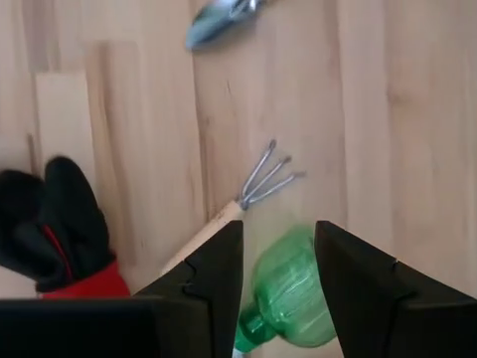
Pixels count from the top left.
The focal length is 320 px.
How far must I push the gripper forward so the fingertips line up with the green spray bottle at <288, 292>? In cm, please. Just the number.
9.8

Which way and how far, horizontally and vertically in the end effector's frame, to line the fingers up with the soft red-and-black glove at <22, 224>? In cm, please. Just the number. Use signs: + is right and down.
(-17.8, 5.3)

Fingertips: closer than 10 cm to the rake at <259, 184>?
no

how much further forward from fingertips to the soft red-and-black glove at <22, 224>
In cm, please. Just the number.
11.0

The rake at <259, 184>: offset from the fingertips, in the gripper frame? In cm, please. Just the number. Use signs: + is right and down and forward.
(-0.4, 4.9, 18.4)

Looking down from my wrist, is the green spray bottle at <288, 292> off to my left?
no

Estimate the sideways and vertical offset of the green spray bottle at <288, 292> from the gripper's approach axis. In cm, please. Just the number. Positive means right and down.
(1.6, 10.2)

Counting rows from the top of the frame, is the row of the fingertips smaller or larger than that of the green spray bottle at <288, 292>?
smaller

